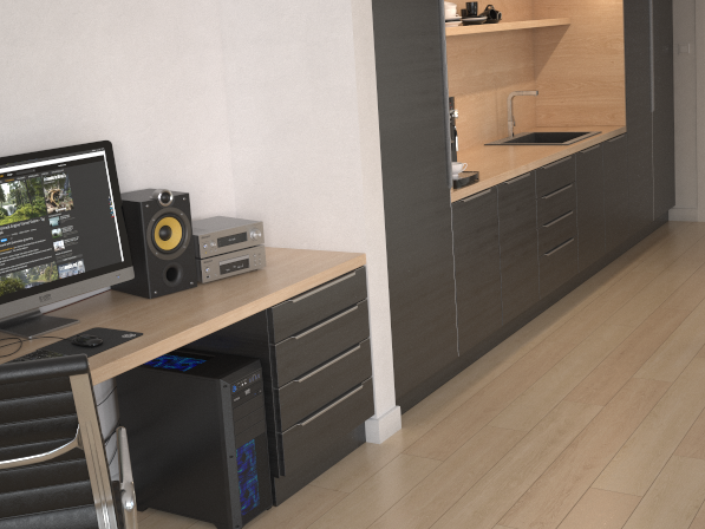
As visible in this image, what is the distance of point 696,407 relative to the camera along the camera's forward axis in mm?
4267

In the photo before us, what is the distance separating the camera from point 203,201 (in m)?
4.03

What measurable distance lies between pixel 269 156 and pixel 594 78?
3.36m

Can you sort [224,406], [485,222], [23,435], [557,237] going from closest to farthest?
1. [23,435]
2. [224,406]
3. [485,222]
4. [557,237]

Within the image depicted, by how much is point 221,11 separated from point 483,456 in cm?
197

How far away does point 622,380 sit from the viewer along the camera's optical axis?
4621 mm

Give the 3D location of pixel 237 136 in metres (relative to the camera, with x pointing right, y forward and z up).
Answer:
(-0.45, 4.12, 0.51)

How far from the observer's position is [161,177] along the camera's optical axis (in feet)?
12.5

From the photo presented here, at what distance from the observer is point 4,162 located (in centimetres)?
302

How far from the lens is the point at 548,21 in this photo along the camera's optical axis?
6.38 meters

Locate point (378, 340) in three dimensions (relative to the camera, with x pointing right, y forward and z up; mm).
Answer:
(99, 4054, -291)

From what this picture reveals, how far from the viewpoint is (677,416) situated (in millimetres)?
4195

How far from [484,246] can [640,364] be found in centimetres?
87

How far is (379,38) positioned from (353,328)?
1098 mm

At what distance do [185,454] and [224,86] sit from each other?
4.83ft

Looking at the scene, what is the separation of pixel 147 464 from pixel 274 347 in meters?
0.60

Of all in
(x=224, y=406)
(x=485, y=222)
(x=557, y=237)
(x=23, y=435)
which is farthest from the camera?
(x=557, y=237)

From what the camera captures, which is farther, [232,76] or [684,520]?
[232,76]

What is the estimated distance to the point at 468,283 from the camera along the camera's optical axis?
475 centimetres

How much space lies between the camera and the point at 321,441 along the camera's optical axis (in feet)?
12.3

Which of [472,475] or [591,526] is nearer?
[591,526]

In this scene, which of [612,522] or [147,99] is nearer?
[612,522]

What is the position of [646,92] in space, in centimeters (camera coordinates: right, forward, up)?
(198, 709, 116)
